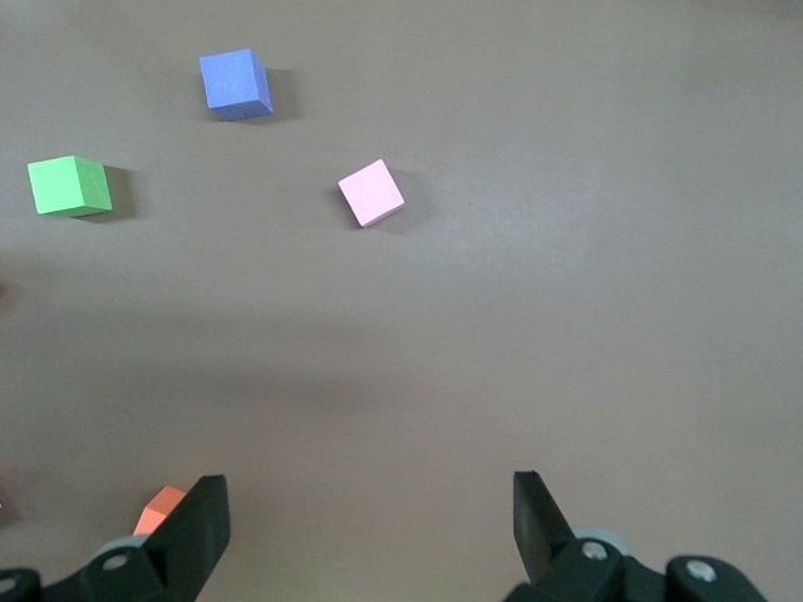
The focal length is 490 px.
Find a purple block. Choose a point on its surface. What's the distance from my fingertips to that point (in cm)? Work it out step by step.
Where the fingertips would meet: pixel (372, 479), depth ≈ 16.4 cm
Purple block: pixel (235, 84), depth ≈ 57.2 cm
Ahead = object depth - fingertip depth = 57.2 - 16.4 = 40.8 cm
Right of the fingertips ≈ -19.0 cm
Down from the fingertips ≈ -31.9 cm
Straight-line distance = √(ahead² + right² + down²) = √(40.8² + (-19.0)² + (-31.9)²) = 55.2 cm
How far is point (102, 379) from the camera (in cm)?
66.5
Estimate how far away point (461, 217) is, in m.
0.64
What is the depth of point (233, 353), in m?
0.66
